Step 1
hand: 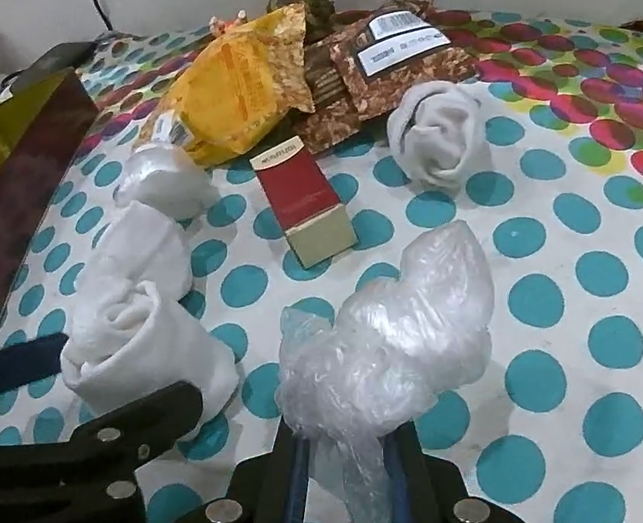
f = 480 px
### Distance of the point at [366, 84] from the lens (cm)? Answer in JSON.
{"value_cm": 24.3}

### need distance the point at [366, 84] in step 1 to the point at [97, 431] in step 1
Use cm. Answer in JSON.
{"value_cm": 20.9}

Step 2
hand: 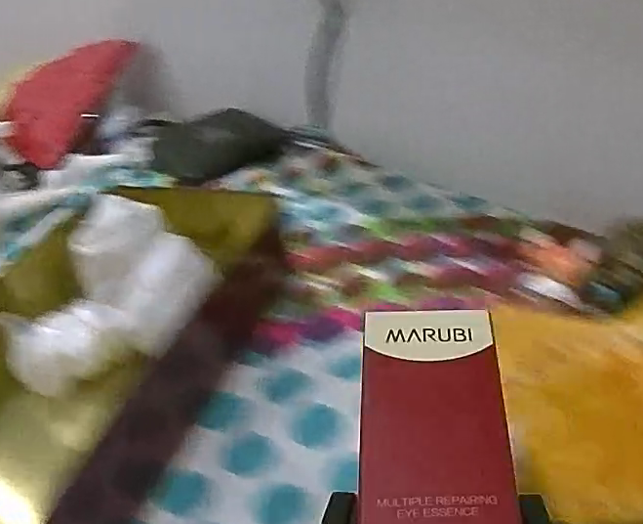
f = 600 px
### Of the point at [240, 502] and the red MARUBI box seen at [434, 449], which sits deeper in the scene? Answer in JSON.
{"value": "point at [240, 502]"}

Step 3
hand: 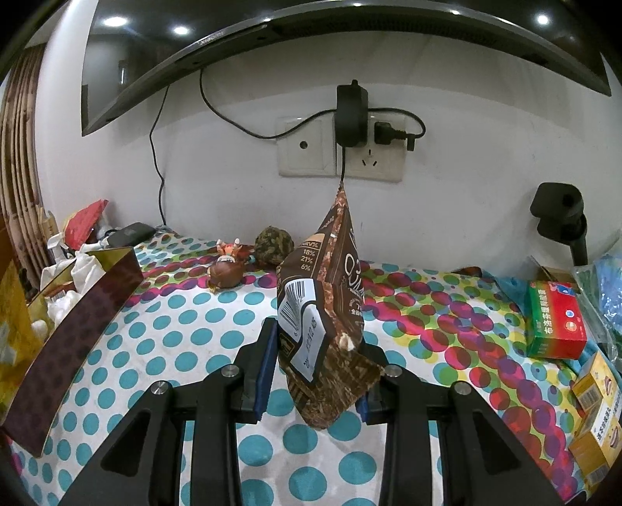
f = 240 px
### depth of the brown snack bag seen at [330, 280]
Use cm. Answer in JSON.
{"value_cm": 9.7}

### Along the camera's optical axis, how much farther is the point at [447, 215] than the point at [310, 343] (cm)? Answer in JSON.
{"value_cm": 18.4}

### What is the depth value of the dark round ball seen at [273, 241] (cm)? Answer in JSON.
{"value_cm": 30.8}

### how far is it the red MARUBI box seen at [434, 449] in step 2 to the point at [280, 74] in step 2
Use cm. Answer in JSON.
{"value_cm": 48.6}

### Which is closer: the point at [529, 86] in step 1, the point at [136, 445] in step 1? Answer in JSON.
{"value": "point at [136, 445] in step 1"}

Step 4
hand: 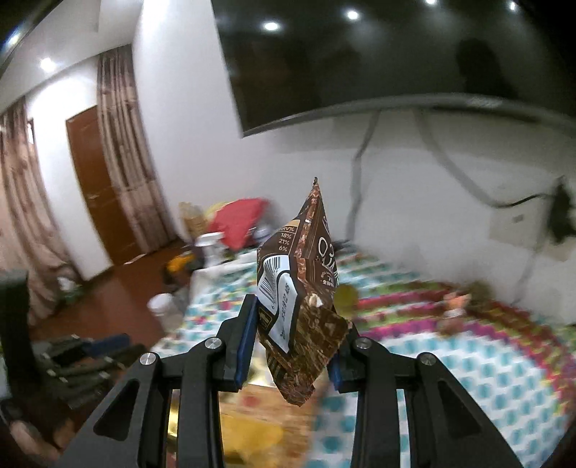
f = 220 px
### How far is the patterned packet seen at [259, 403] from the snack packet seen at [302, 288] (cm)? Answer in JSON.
{"value_cm": 18.0}

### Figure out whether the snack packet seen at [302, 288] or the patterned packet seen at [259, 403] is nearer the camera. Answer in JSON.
{"value": "snack packet"}

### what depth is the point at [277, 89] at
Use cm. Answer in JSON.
{"value_cm": 32.6}

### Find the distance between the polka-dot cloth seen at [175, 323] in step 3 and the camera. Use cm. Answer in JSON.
{"value_cm": 23.3}

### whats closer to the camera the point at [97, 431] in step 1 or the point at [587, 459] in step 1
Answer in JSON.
{"value": "point at [97, 431] in step 1"}

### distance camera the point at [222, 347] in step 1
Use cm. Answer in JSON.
{"value_cm": 18.5}

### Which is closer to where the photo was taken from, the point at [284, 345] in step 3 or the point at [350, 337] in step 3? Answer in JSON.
{"value": "point at [350, 337] in step 3"}

